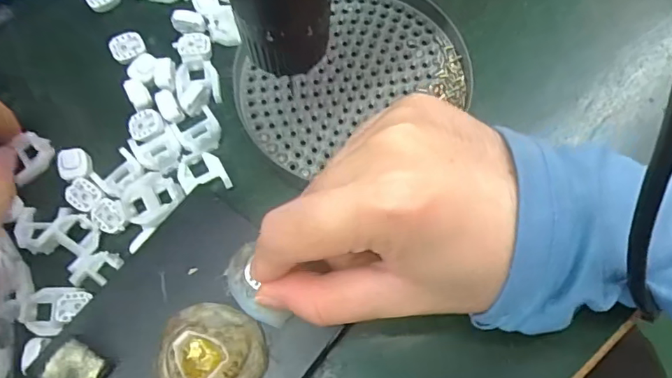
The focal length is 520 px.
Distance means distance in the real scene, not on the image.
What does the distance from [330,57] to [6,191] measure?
0.549ft

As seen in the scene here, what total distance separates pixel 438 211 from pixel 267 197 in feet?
0.420

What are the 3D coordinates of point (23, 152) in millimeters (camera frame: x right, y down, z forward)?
(-152, -17, 270)

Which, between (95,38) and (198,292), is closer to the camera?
(198,292)

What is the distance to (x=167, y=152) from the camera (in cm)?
26.5

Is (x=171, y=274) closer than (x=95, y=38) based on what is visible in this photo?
Yes

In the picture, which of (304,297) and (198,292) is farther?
(198,292)

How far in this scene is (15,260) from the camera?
0.839 ft

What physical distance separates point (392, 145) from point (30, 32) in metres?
0.228

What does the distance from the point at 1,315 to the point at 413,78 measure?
22.3 centimetres

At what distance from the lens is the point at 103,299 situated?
24.3 centimetres

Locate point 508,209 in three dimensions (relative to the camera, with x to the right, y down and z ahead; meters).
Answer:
(0.058, 0.007, 0.171)

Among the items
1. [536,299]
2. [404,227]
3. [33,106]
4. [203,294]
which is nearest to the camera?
[404,227]

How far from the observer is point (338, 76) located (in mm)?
271

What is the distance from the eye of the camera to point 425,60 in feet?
0.893

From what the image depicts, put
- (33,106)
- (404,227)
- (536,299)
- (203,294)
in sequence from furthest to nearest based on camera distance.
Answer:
(33,106) → (203,294) → (536,299) → (404,227)

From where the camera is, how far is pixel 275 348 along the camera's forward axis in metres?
0.220

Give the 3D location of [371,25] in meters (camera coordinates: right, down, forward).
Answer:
(0.019, -0.086, 0.280)

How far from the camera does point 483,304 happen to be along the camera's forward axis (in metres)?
0.182

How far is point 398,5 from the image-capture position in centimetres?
28.3

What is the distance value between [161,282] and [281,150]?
0.267 ft

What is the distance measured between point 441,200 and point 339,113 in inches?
4.66

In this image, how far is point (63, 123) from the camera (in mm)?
279
